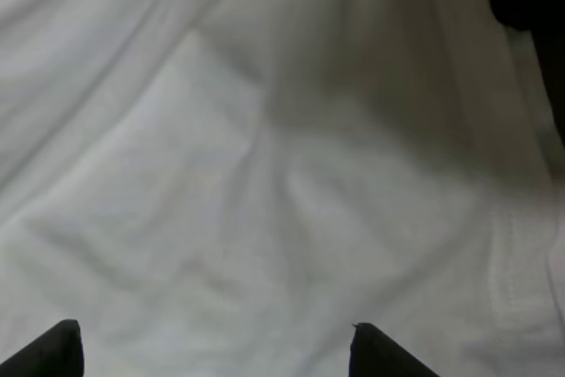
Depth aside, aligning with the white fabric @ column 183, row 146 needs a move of 1.7 cm to the left and 0.4 cm up.
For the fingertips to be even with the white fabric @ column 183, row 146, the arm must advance 12.7 cm.
